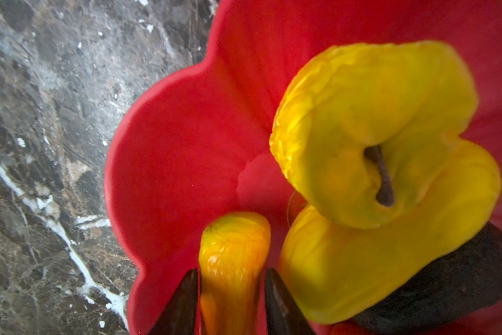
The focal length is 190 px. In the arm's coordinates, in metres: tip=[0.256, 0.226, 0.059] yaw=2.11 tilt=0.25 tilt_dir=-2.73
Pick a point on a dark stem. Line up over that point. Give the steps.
Dark stem: pixel (372, 153)
Going straight down, the gripper lands at: (227, 278)
Gap right in the picture ~ 0.049 m
Gap up in the picture ~ 0.060 m
Picture right, in the arm's axes = (cos(yaw), sin(yaw)) = (cos(2.11), sin(2.11)) = (-0.513, 0.858)
Picture up, in the arm's axes = (-sin(yaw), cos(yaw)) = (-0.858, -0.513)
Move = gap right * picture right + gap up * picture up = 0.049 * (-0.513, 0.858) + 0.060 * (-0.858, -0.513) = (-0.077, 0.011) m
Goal = tip + move = (0.256, 0.226) + (-0.077, 0.011) = (0.179, 0.237) m
Distance to move = sqrt((-0.077)**2 + 0.011**2) = 0.078 m
Lined up to begin with (within 0.02 m)? 0.078 >= 0.02, so no
